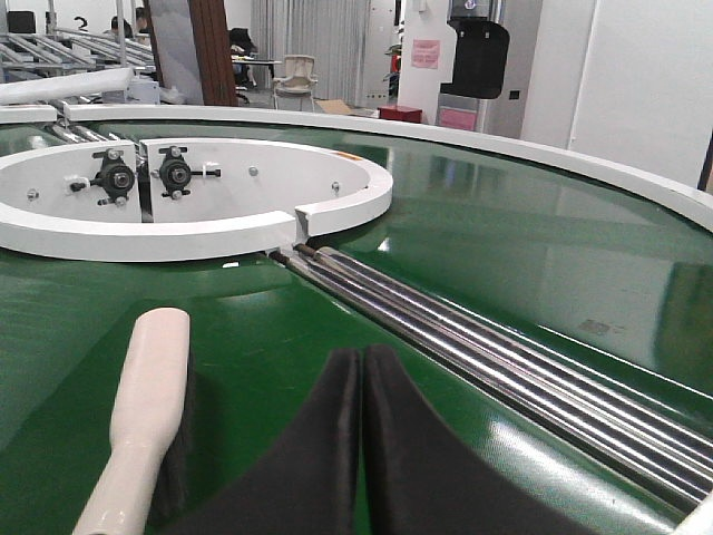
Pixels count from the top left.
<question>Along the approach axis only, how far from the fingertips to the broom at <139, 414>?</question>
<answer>approximately 5.5in</answer>
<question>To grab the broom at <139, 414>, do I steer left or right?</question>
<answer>left</answer>
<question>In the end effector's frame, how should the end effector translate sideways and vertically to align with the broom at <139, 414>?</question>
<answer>4.4in left / 4.5in down</answer>
